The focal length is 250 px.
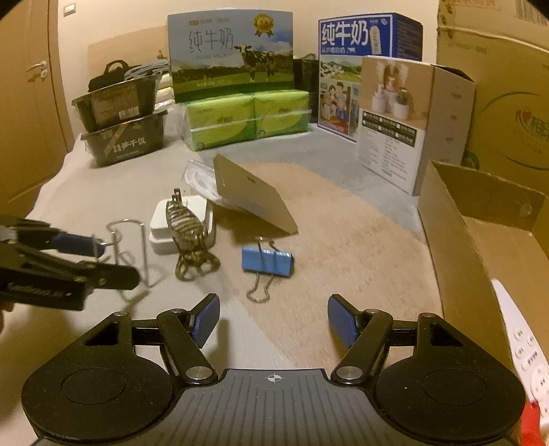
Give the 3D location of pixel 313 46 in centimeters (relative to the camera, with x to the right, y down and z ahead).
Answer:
(25.0, -119.0, 125.9)

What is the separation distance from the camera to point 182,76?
413 millimetres

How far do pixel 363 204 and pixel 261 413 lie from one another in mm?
280

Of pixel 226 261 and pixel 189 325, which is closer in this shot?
pixel 189 325

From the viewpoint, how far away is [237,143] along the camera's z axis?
48.1 centimetres

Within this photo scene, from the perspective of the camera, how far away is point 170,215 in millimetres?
215

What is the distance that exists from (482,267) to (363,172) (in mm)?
276

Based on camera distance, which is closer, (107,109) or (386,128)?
(386,128)

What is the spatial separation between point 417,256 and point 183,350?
0.222 meters

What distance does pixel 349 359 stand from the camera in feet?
0.207

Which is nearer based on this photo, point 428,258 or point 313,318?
point 313,318

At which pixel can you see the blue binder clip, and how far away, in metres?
(267, 261), 0.200 metres

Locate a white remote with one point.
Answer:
[521,339]

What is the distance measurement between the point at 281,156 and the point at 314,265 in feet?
0.840

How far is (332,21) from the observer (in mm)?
387

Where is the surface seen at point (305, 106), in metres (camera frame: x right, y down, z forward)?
(0.070, -0.281, 0.499)

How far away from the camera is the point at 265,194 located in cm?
26.9

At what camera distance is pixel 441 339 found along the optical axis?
0.070 m

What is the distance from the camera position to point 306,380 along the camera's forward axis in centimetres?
5.6
